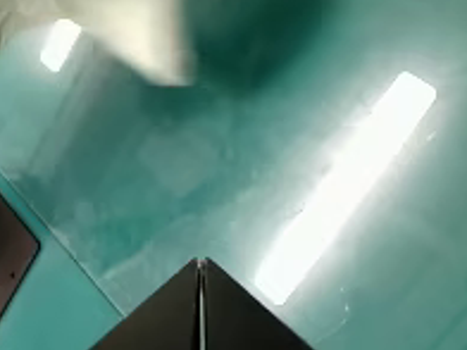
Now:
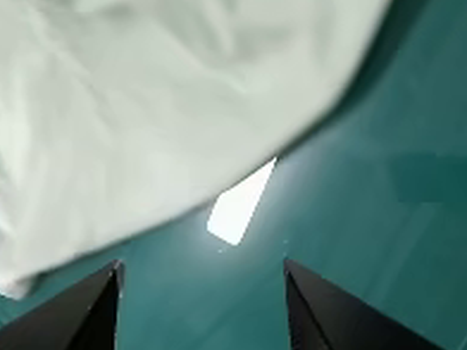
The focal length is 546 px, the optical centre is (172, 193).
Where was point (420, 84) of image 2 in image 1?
out of view
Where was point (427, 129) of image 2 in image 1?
out of view
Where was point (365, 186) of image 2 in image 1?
out of view
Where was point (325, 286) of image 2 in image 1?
on the gripper
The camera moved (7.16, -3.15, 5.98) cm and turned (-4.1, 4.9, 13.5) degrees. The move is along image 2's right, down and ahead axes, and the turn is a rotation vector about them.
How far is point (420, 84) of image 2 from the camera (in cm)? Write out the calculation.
In image 1: out of view, so can't triangulate
Estimated depth: about 32.5 cm
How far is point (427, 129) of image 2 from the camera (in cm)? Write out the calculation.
In image 1: out of view, so can't triangulate
Estimated depth: about 32.7 cm
